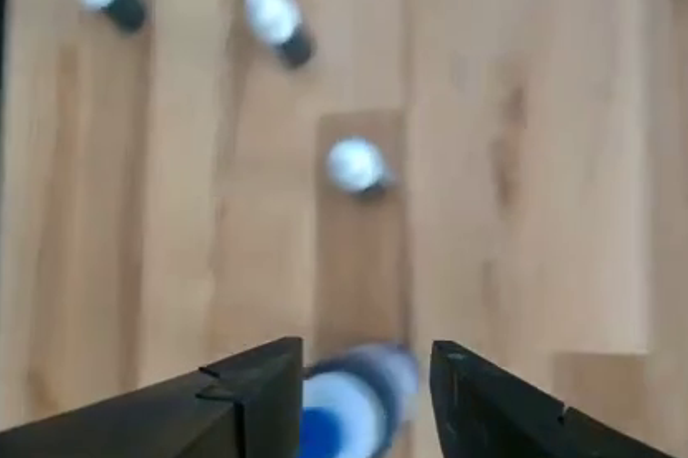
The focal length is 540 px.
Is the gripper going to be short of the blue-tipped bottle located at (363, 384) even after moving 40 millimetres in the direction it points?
no
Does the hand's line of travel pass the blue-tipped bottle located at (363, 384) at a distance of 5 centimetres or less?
yes
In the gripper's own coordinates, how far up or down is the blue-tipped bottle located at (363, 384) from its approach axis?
down by 23 millimetres
